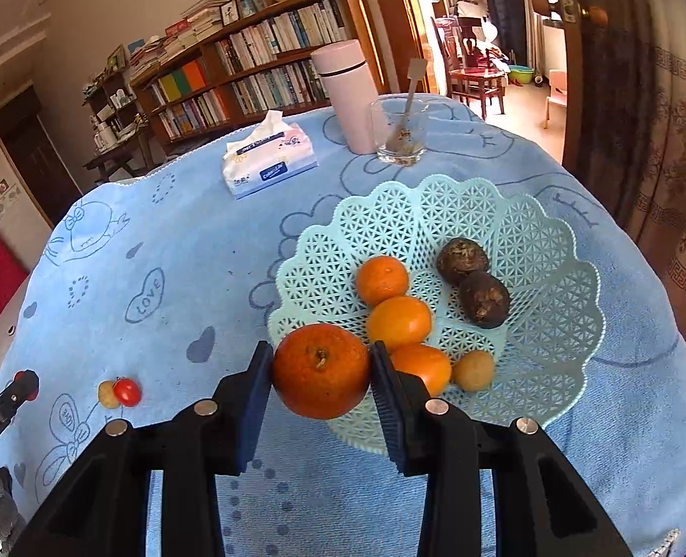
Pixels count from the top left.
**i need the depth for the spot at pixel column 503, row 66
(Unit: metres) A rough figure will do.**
2.29

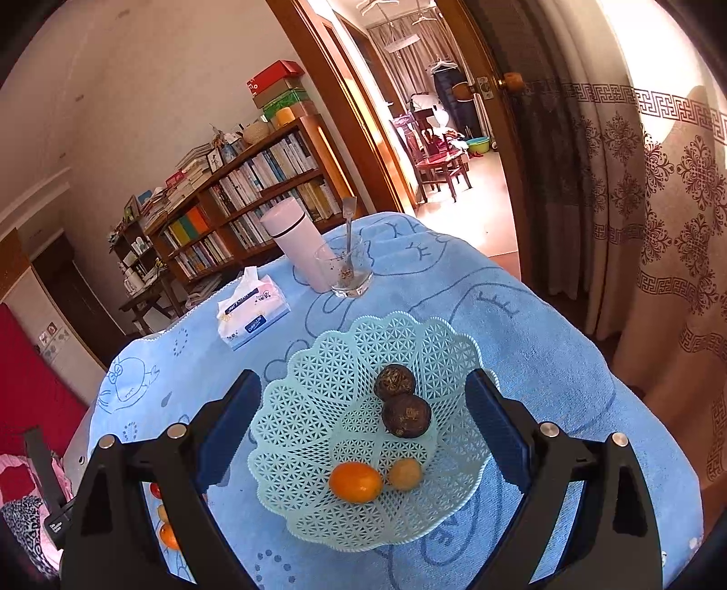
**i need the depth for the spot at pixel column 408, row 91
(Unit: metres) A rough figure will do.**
3.87

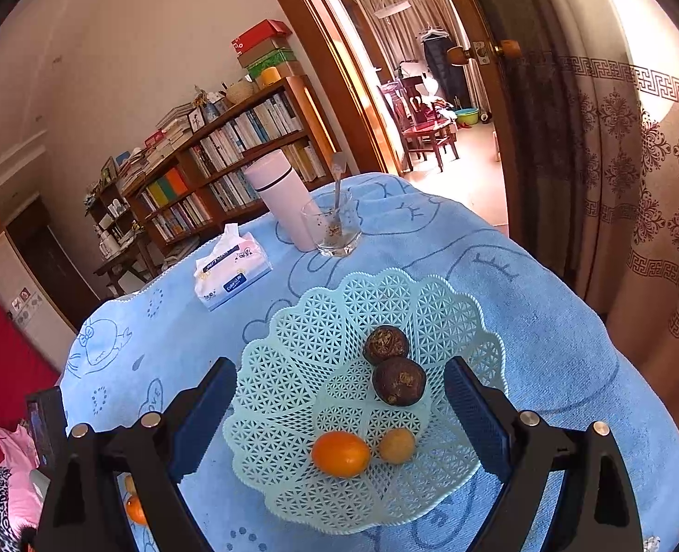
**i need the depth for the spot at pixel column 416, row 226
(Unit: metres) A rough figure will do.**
0.38

